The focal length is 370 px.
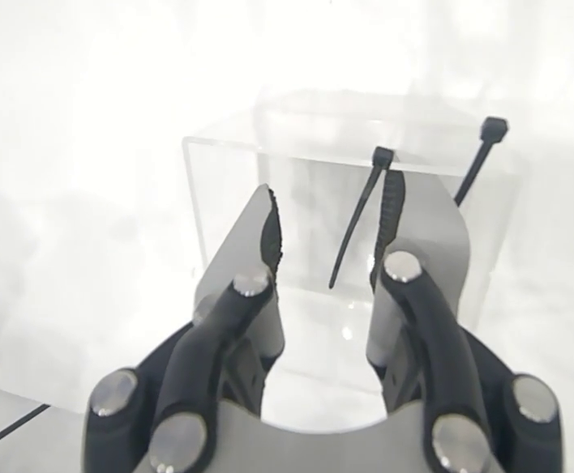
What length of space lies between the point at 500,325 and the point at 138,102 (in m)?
0.183

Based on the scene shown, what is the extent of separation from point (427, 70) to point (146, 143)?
0.126 meters

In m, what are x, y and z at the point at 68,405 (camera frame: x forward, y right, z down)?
(0.344, -0.166, 0.129)

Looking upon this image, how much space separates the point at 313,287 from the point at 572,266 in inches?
4.36

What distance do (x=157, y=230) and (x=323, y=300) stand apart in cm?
9.3

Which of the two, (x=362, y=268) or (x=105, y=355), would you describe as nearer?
(x=362, y=268)

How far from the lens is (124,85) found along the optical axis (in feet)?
0.515

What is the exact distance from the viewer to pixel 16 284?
281mm

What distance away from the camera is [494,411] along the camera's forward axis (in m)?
0.067

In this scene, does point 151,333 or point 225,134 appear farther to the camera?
point 151,333

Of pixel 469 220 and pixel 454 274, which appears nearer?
pixel 454 274

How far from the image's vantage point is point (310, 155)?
141 millimetres

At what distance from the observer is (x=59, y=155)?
0.196m

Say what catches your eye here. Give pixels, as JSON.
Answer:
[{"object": "clear box", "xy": [230, 167]}]

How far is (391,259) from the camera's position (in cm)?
8.8

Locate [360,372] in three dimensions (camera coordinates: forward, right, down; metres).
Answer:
(0.197, 0.041, 0.071)

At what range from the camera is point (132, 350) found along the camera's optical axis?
10.72 inches

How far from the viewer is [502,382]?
0.070 metres
